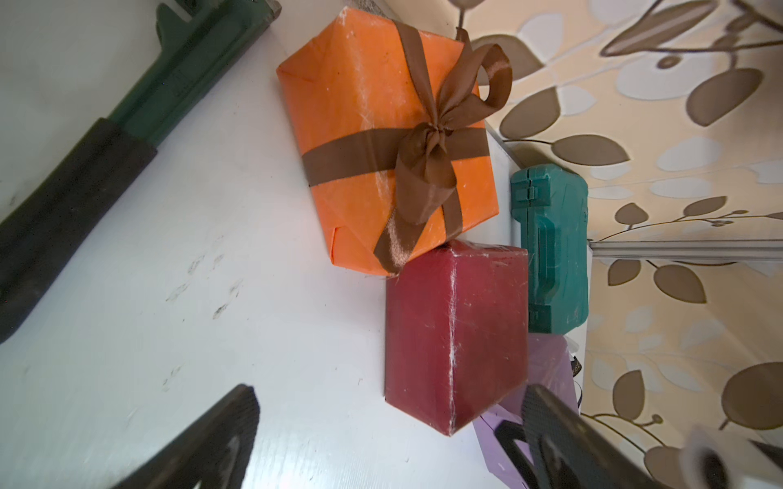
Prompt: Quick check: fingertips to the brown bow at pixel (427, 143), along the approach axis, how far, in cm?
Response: Approximately 10.6 cm.

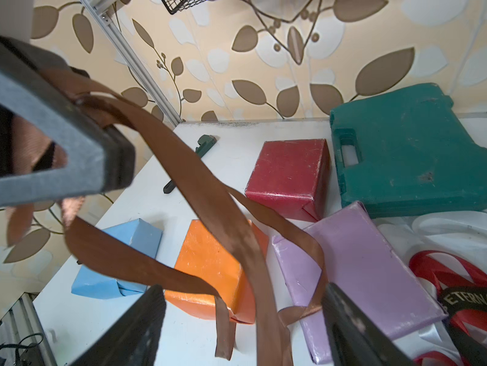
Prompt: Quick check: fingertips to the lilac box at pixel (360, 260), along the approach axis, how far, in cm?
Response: Approximately 11.9 cm.

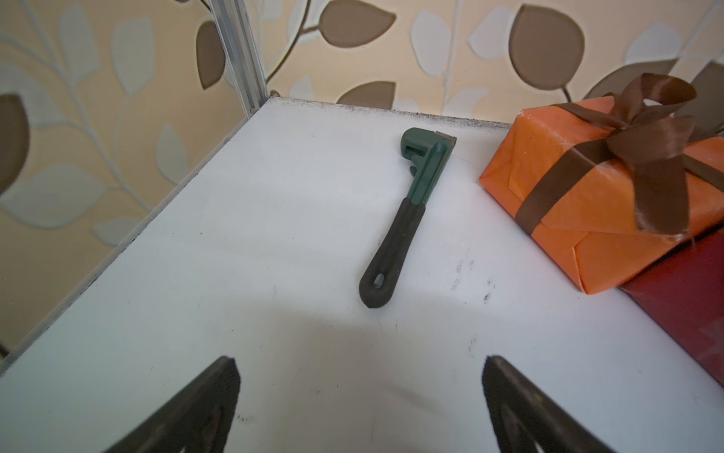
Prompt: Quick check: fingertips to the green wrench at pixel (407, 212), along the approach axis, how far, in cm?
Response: Approximately 15.6 cm.

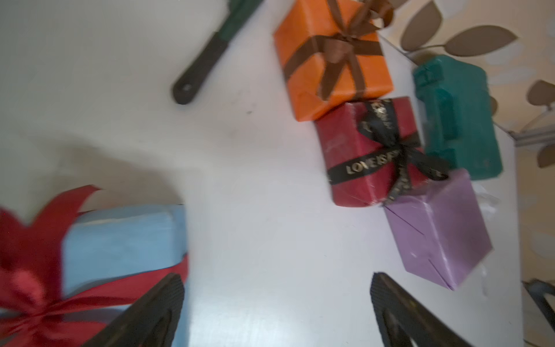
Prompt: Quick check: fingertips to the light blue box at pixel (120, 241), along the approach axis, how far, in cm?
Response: Approximately 4.5 cm.

